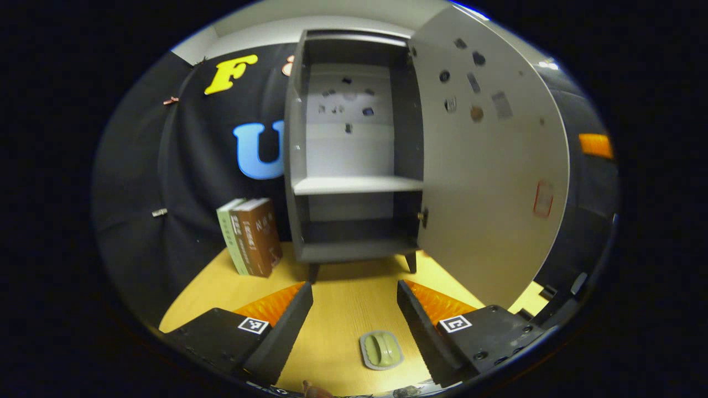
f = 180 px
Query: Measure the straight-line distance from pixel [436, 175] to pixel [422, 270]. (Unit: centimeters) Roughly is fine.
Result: About 38 cm
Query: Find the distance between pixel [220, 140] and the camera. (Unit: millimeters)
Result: About 655 mm
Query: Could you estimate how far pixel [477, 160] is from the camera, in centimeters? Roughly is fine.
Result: About 25 cm
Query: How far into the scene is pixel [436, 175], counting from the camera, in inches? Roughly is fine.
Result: About 15 in
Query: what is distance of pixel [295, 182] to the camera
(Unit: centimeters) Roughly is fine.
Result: About 44 cm
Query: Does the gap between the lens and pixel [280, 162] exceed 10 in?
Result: Yes
